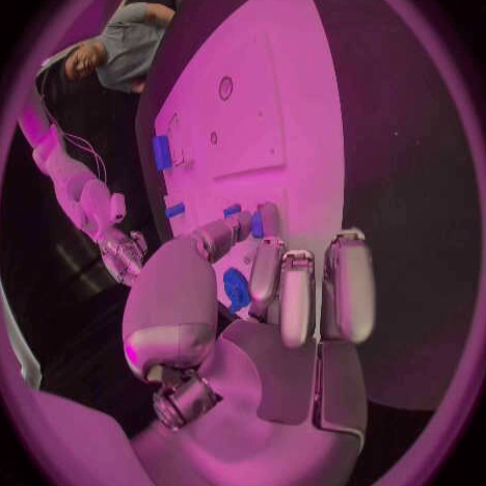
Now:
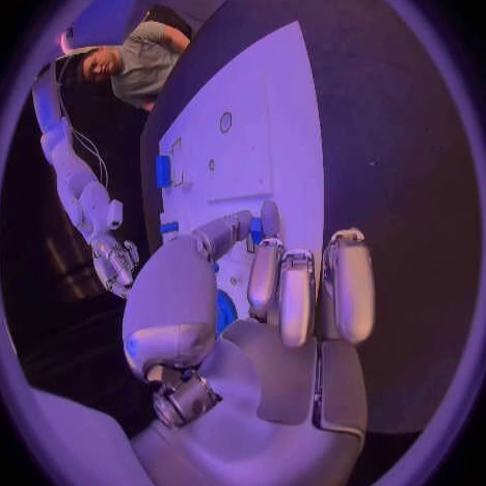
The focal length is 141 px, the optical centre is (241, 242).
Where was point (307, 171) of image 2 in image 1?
[325, 139]
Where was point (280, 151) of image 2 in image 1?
[292, 115]
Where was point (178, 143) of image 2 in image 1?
[174, 120]
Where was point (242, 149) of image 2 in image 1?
[247, 116]
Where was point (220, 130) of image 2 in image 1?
[220, 98]
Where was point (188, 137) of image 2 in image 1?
[185, 112]
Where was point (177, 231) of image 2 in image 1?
[183, 212]
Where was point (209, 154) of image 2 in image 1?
[209, 126]
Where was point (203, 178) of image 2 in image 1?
[205, 153]
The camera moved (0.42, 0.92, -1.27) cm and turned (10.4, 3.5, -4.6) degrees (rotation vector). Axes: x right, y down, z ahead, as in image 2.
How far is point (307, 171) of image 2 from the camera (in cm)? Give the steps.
In image 1: (325, 139)
Lens distortion: too large to triangulate
Depth ~ 11.5 cm
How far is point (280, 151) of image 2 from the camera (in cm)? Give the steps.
In image 1: (292, 115)
Lens distortion: too large to triangulate
Depth ~ 12.7 cm
